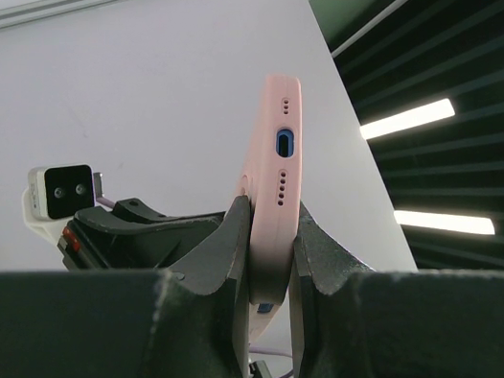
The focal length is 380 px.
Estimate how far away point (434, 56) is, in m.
2.240
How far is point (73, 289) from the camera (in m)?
0.034
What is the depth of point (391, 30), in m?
2.477
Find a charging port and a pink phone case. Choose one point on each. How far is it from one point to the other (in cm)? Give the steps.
Charging port: pixel (286, 135), depth: about 12.4 cm
Pink phone case: pixel (270, 178), depth: about 11.3 cm
Offset across the image: about 1.4 cm
Depth offset = 12.4 - 11.3 = 1.1 cm
Straight-line distance = sqrt(offset across the image^2 + depth offset^2) = sqrt(1.4^2 + 1.1^2) = 1.8 cm
